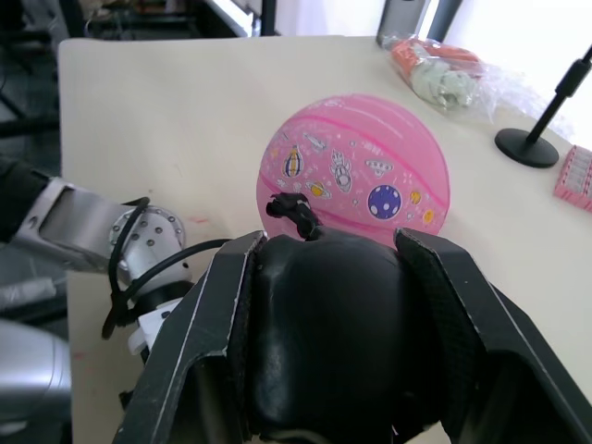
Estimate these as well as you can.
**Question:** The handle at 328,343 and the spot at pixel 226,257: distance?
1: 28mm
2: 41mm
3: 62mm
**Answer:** 1

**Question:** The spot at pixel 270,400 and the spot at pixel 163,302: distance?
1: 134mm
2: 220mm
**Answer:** 2

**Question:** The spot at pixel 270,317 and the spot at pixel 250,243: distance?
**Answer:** 21mm

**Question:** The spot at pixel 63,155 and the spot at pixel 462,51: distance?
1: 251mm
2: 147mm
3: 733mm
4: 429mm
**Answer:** 3

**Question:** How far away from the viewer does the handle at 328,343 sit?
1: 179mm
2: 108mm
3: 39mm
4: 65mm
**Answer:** 4

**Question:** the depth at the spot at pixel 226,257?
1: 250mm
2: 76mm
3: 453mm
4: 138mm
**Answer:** 2

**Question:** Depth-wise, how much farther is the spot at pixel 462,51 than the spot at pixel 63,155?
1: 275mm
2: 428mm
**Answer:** 1

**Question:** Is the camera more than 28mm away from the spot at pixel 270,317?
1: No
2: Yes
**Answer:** 2

